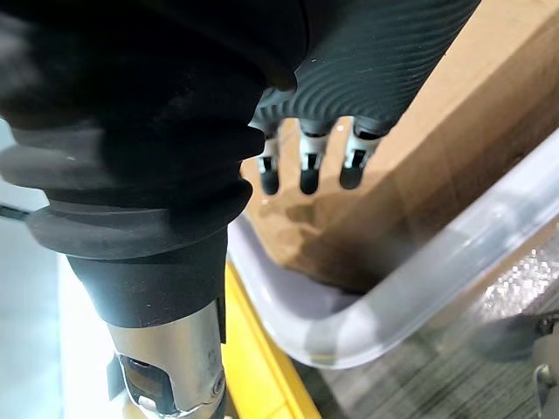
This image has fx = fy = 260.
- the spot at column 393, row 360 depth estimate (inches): 21
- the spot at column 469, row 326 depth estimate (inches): 19
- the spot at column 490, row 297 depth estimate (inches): 19
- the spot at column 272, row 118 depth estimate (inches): 4
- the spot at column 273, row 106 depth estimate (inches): 4
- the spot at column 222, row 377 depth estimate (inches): 4
